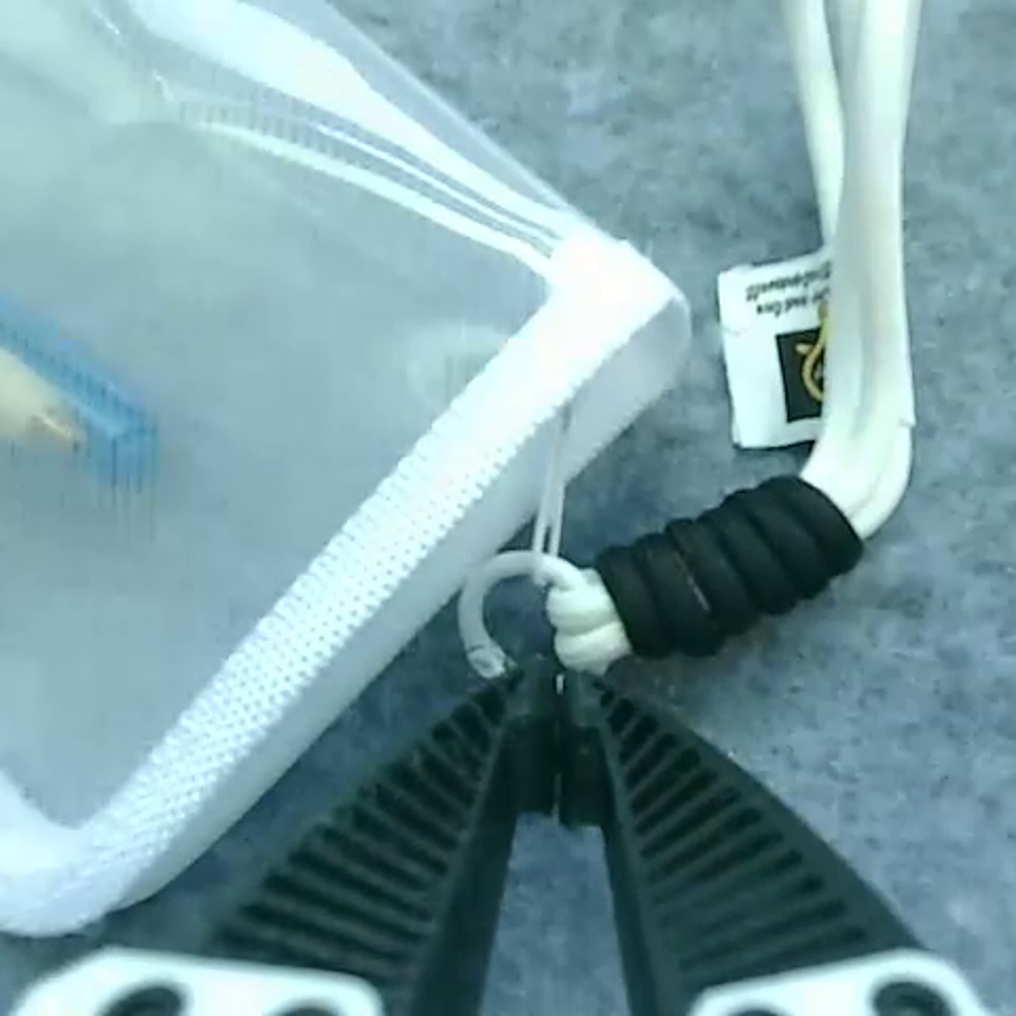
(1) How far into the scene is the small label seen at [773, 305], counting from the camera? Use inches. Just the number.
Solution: 5.7
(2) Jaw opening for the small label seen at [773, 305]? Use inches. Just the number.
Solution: 0.6
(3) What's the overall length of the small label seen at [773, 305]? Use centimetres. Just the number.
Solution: 2.9
